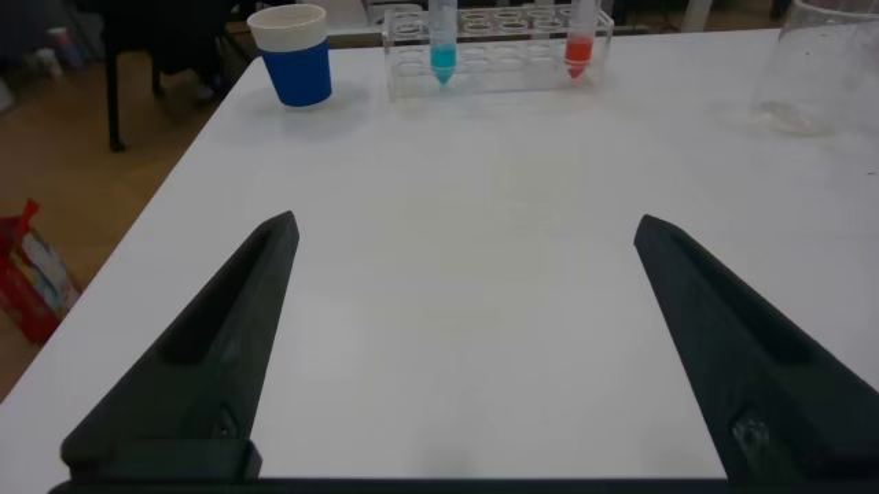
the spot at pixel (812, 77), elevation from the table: 54 millimetres.
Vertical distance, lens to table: 223 millimetres.
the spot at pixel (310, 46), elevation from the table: 68 millimetres.
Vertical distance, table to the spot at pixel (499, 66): 17 millimetres.
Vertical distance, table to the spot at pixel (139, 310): 0 millimetres.
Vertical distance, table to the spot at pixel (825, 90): 43 millimetres.
